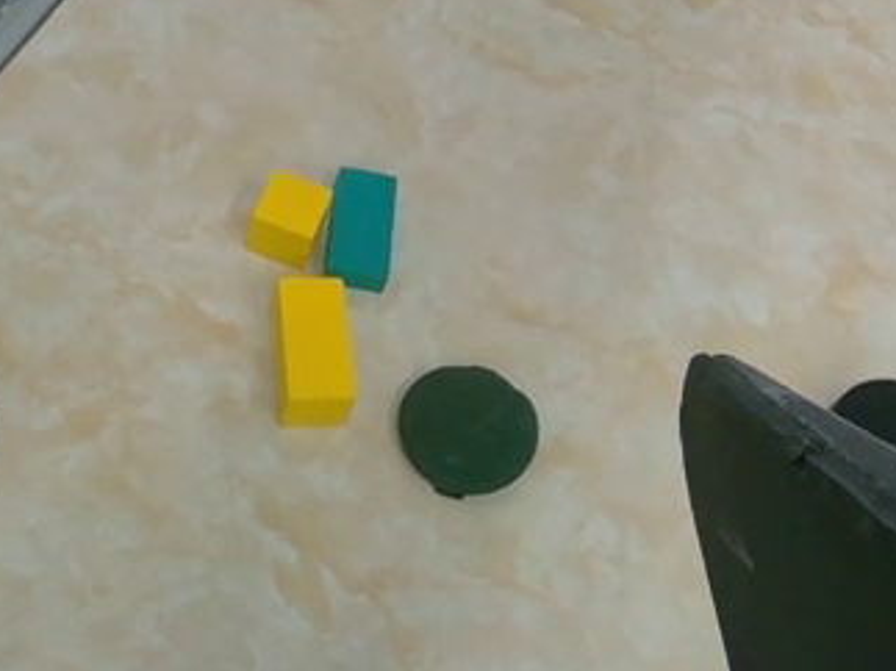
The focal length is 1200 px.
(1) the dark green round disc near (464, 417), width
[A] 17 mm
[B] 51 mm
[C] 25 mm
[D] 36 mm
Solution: [B] 51 mm
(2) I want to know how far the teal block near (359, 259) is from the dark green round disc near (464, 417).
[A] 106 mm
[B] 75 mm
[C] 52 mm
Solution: [B] 75 mm
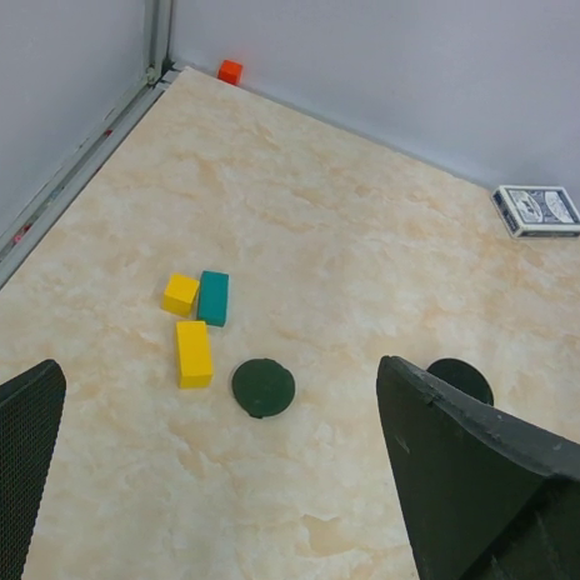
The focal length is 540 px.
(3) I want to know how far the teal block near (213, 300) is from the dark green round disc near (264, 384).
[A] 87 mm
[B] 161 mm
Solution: [A] 87 mm
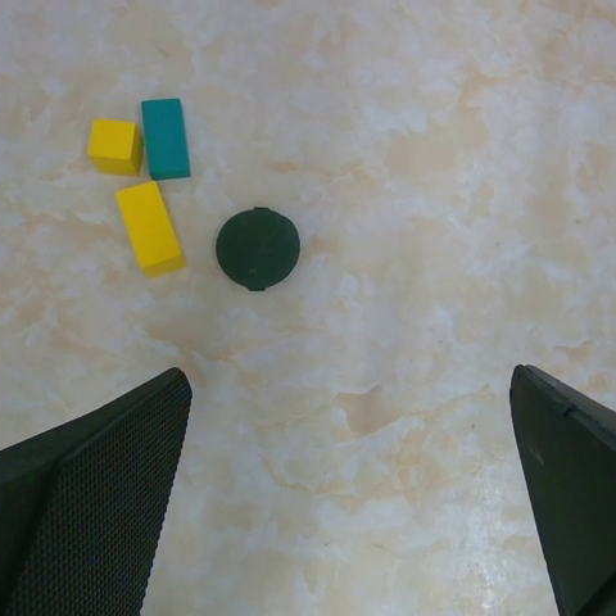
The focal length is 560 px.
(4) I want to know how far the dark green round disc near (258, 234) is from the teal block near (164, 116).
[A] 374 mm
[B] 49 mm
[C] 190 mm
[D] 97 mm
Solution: [D] 97 mm
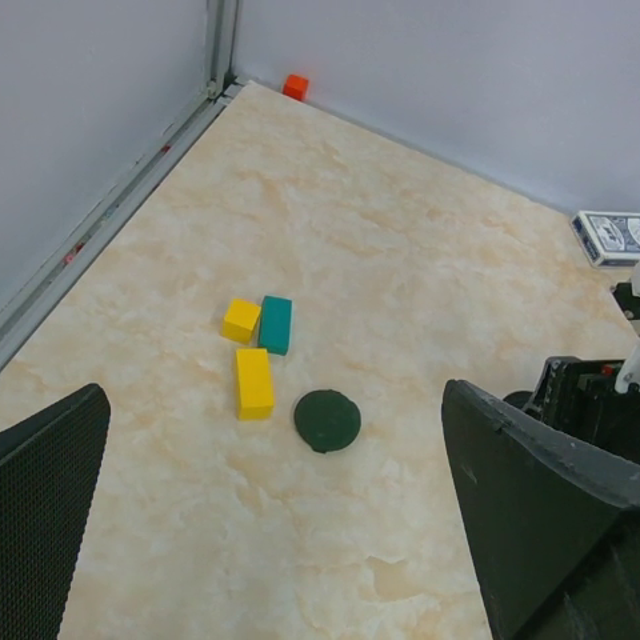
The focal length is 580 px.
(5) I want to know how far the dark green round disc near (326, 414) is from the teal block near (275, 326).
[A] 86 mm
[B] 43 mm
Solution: [A] 86 mm
